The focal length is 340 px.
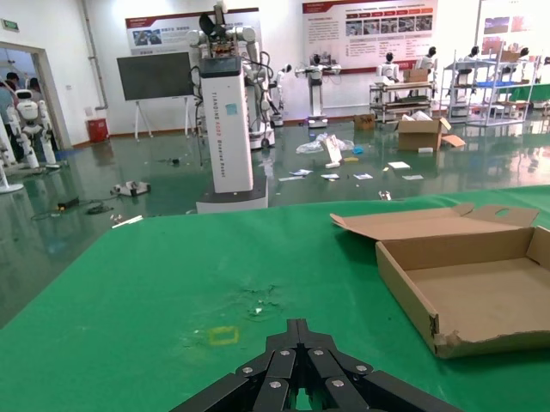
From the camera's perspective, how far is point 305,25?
19.023ft

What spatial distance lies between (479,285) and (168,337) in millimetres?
421

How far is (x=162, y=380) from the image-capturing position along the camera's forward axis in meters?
0.359

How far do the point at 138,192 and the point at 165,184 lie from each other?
13.01 inches

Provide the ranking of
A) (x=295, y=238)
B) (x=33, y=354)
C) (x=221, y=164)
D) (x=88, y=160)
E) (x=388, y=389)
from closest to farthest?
1. (x=388, y=389)
2. (x=33, y=354)
3. (x=295, y=238)
4. (x=221, y=164)
5. (x=88, y=160)

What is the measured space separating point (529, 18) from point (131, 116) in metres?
6.889

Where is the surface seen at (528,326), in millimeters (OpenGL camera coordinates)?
(291, -139, -379)

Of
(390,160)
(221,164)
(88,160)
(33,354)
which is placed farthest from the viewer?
(88,160)

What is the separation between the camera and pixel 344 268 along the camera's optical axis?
0.541 metres

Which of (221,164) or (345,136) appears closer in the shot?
(221,164)

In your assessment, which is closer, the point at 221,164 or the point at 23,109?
the point at 221,164

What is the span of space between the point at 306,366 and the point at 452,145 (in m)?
4.666

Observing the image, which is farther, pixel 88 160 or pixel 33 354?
pixel 88 160

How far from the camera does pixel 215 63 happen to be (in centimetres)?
214.5

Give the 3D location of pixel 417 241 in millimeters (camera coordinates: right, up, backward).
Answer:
(214, -55, -499)

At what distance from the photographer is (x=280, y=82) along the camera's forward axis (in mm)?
5951

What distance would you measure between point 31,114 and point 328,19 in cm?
484.9

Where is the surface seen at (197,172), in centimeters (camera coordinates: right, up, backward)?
(-93.8, 40.2, -420.1)

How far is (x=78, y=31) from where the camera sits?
576.2 centimetres

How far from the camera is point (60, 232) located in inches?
108.06

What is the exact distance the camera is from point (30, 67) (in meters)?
5.238

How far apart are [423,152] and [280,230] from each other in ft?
12.582

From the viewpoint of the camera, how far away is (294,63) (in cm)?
597.0
